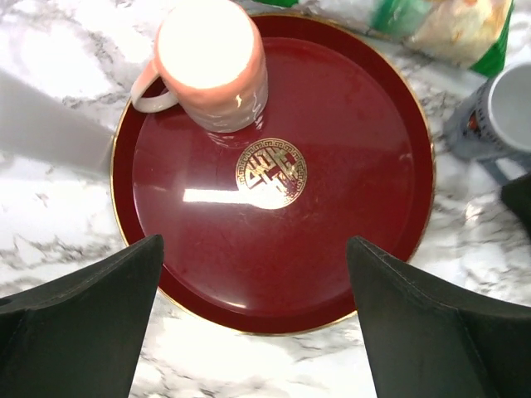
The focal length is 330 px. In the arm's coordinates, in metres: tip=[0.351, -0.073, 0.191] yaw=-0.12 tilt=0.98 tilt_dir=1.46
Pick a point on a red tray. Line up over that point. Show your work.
Red tray: pixel (255, 207)
Spot straight below the gripper: (266, 239)
Error right in the picture ≈ -0.011 m
Error up in the picture ≈ 0.031 m
Picture right, in the arm's axes = (cos(yaw), sin(yaw)) = (cos(-0.12), sin(-0.12)) = (0.993, -0.120)
Picture up, in the arm's axes = (-sin(yaw), cos(yaw)) = (0.120, 0.993)
Move = error right × picture right + error up × picture up = -0.011 × (0.993, -0.120) + 0.031 × (0.120, 0.993) = (-0.007, 0.032) m
New position = tip + move = (0.351, -0.073) + (-0.007, 0.032) = (0.344, -0.041) m
Distance to move = √((-0.007)² + 0.032²) = 0.033 m
Already lined up (within 0.02 m)? 0.033 ≥ 0.02, so no
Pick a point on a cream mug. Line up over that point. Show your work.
Cream mug: pixel (209, 60)
Spot straight below the gripper: (266, 239)
Error right in the picture ≈ -0.038 m
Error up in the picture ≈ 0.132 m
Picture right, in the arm's axes = (cos(yaw), sin(yaw)) = (cos(-0.12), sin(-0.12)) = (0.993, -0.120)
Picture up, in the arm's axes = (-sin(yaw), cos(yaw)) = (0.120, 0.993)
Move = error right × picture right + error up × picture up = -0.038 × (0.993, -0.120) + 0.132 × (0.120, 0.993) = (-0.022, 0.136) m
New position = tip + move = (0.351, -0.073) + (-0.022, 0.136) = (0.329, 0.063) m
Distance to move = √((-0.022)² + 0.136²) = 0.138 m
Already lined up (within 0.02 m)? 0.138 ≥ 0.02, so no
